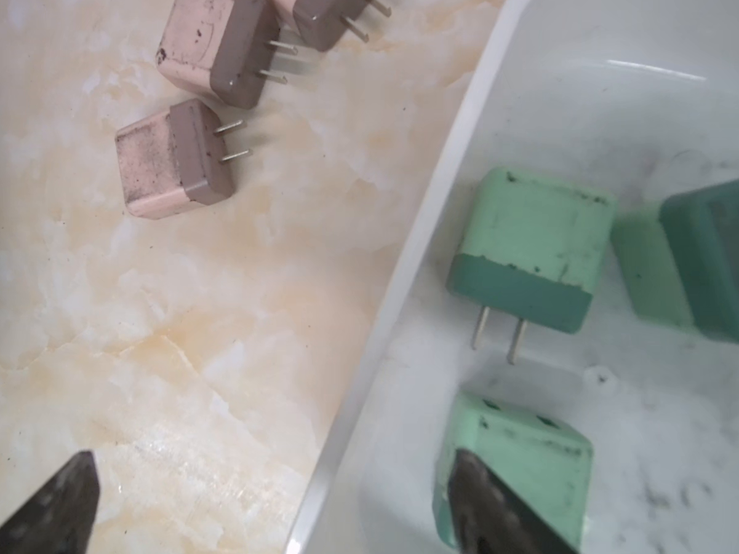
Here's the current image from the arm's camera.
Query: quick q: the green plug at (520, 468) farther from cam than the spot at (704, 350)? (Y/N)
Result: N
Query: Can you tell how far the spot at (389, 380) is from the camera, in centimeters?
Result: 18.5
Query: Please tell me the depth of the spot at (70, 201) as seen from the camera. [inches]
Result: 7.6
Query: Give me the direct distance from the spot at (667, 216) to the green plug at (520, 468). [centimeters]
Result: 8.6
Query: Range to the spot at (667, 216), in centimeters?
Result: 14.8
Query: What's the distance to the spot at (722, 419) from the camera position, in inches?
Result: 7.1
